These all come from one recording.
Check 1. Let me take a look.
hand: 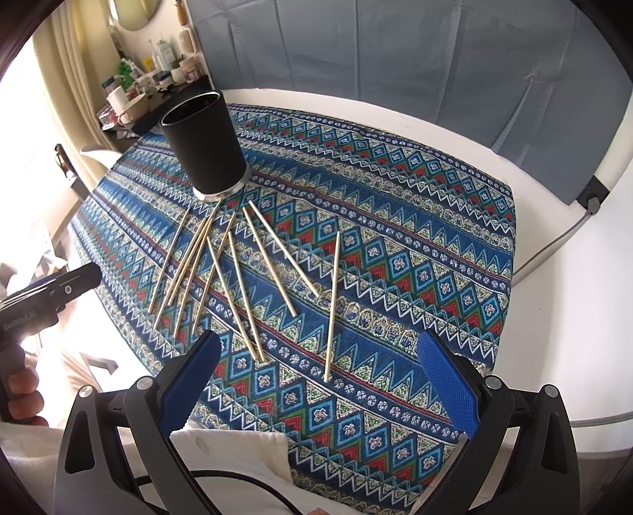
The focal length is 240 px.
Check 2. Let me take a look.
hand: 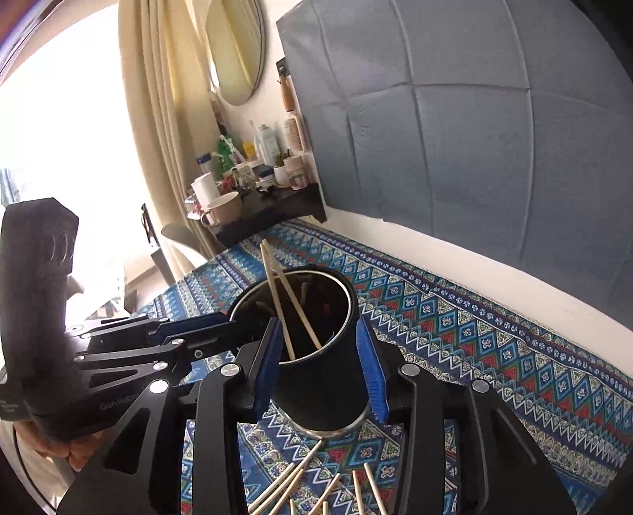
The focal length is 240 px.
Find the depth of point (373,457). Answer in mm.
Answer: 195mm
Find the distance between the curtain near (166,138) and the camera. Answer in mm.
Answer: 840mm
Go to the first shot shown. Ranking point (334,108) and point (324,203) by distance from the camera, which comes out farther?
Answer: point (334,108)
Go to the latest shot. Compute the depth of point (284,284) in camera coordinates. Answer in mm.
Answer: 220mm
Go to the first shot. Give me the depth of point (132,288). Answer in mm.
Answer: 325mm
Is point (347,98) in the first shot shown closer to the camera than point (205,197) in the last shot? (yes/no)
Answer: yes
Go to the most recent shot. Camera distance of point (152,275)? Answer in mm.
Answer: 2262mm
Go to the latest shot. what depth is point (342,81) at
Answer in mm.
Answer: 429mm
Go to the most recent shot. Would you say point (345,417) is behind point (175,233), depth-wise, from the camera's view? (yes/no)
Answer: no
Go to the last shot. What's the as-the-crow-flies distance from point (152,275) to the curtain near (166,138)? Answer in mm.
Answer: 1939mm
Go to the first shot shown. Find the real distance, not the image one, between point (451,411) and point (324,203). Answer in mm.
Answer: 336mm
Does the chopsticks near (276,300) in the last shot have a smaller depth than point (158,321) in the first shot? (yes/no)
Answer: yes
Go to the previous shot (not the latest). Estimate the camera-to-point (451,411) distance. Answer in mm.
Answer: 69mm
